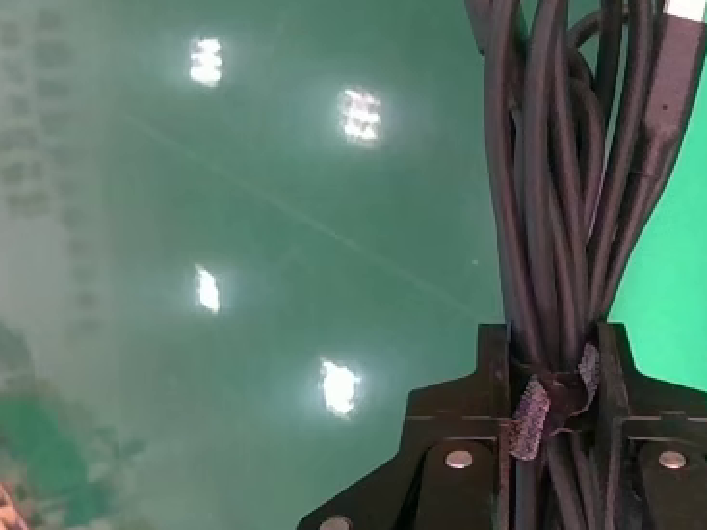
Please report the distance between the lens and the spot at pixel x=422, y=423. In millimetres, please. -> 134
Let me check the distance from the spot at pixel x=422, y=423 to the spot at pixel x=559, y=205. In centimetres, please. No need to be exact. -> 5
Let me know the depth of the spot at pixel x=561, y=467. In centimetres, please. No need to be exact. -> 15
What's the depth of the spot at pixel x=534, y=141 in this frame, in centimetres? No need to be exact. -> 14
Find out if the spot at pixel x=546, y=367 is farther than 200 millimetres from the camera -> no
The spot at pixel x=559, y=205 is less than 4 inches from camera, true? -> no
